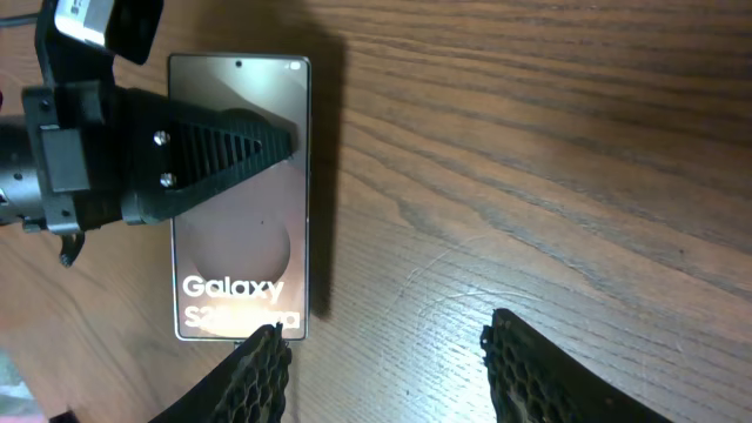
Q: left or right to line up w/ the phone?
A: left
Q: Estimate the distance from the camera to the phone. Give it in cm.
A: roughly 21.5 cm
